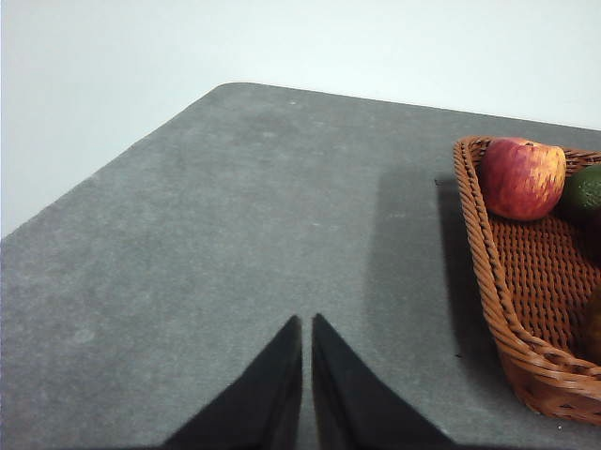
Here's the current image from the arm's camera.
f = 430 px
Q1. Depth to the spot at (236, 328), please. Give it in inches. Digits only.
A1. 10.6

Q2. quick q: the spot at (23, 319) farther from cam than the spot at (377, 390)? Return a boolean.
A2. true

Q3. Is it more than 10in from the camera to the spot at (434, 83)? Return a boolean.
A3. true

Q4. So how far is the spot at (335, 320) from the spot at (377, 390) in inches? Digits only.
A4. 8.0

Q5. Could you check which is nearer to the camera, the spot at (335, 320) or the spot at (322, 367)?
A5. spot at (322, 367)

Q6. Please compute the straight-line distance between the spot at (23, 319) and the spot at (434, 83). Give it in inches. Digits only.
A6. 24.5

